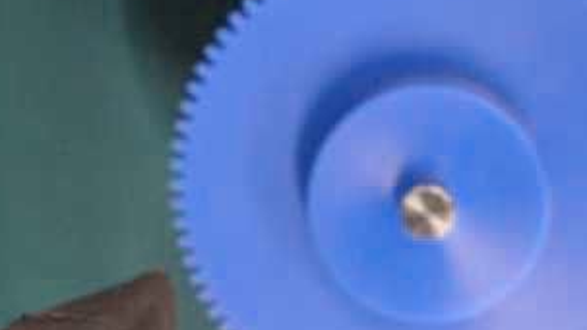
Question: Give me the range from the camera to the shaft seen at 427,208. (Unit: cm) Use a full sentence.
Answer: The distance between the lens and the shaft seen at 427,208 is 28.1 cm.

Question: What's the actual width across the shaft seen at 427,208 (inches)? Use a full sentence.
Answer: The shaft seen at 427,208 has a width of 0.5 in.

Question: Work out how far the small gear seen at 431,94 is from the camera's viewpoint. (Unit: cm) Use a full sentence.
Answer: The small gear seen at 431,94 has a depth from the camera of 27.9 cm.

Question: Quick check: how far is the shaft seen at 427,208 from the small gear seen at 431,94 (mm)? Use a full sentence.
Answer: The real-world distance between the shaft seen at 427,208 and the small gear seen at 431,94 is approximately 26 mm.

